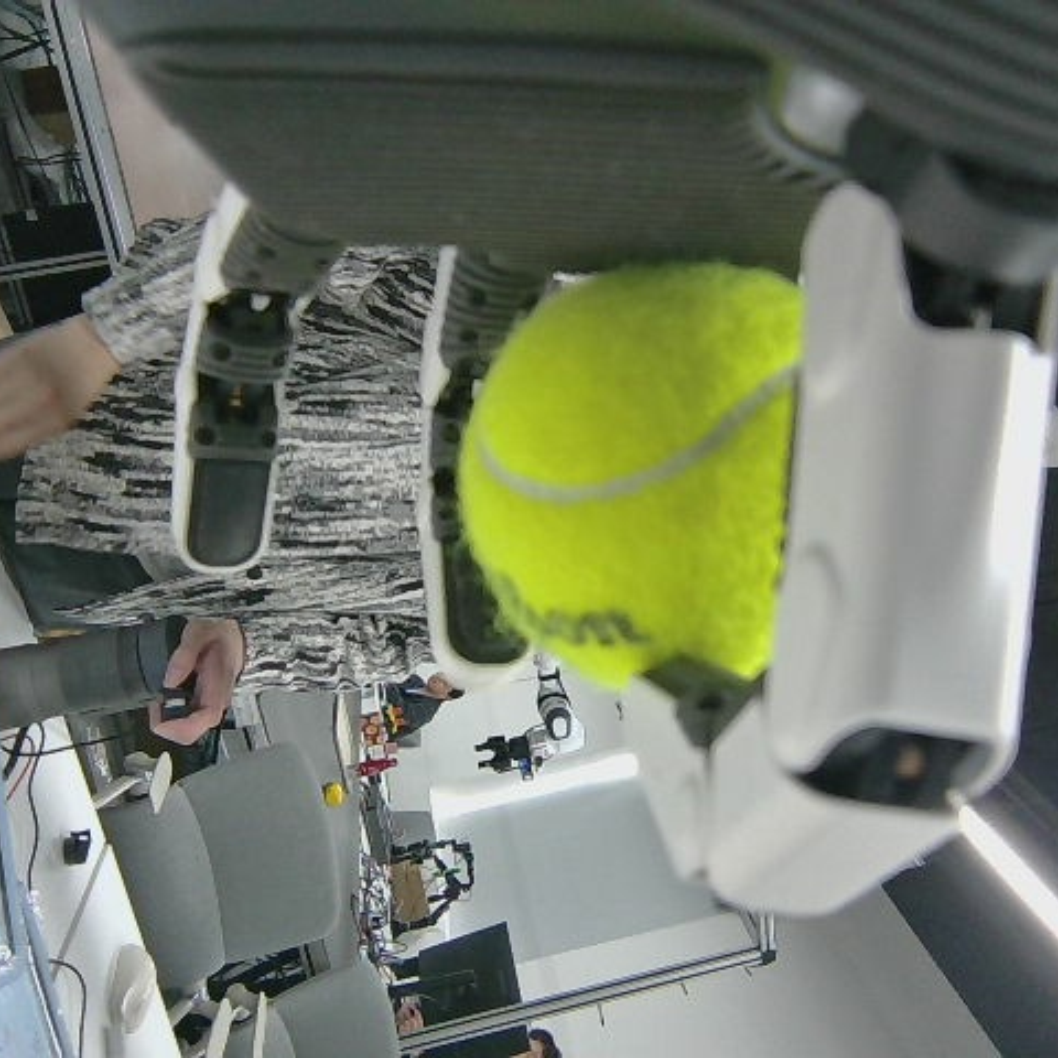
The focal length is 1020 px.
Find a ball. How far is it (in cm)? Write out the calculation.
Position in the image: (638, 470)
Edges: (606, 686), (643, 267)
Size in the image = sqrt((643 - 606)**2 + (686 - 267)**2) = 421 px
True size ~ 4.6 cm
Depth = focal length * true size / size in the image = 1020 * 4.6 / 421 = 11.1 cm
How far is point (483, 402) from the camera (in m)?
0.12
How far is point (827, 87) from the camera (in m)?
0.07
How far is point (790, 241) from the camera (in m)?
0.10
